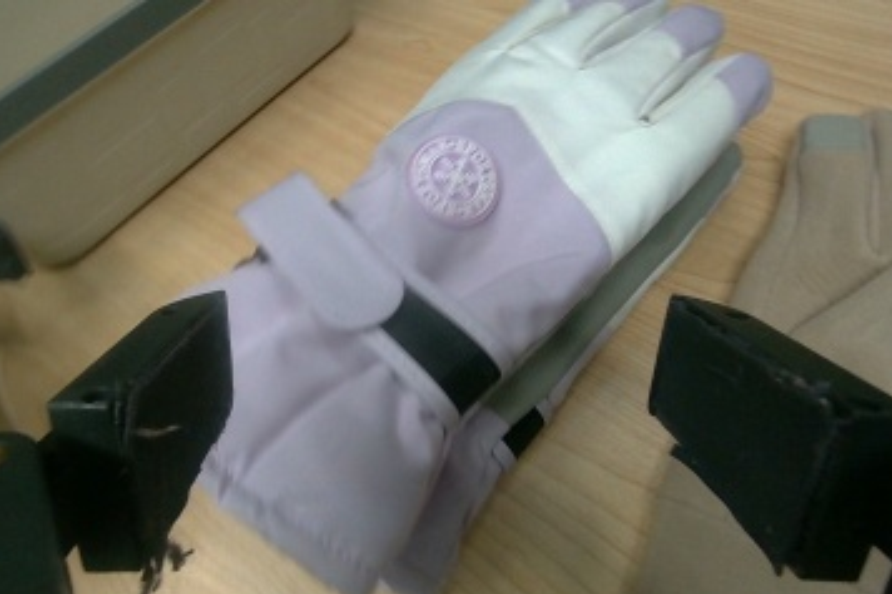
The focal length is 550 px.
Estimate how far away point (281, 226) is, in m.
0.167
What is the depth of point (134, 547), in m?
0.067
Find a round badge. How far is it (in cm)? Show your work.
Pixel: (452, 176)
Edge pixels: (409, 180), (497, 180)
Span in the image = 497 − 409 = 88 px
Real span ≈ 2.6 cm
Depth = focal length × real span ÷ span in the image = 550 × 2.6 ÷ 88 = 16.2 cm
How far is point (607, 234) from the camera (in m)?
0.157
